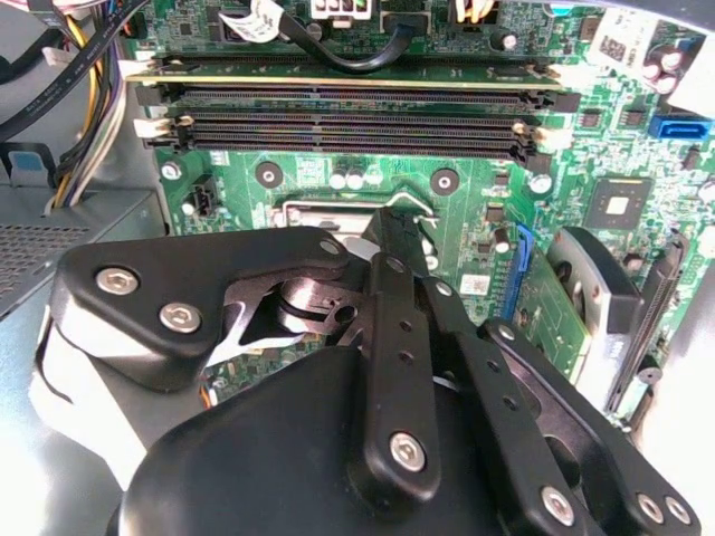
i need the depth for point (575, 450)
Close to 9.6 centimeters.
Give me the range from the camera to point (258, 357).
About 25.8 centimeters from the camera.
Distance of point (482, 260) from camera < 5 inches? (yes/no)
no
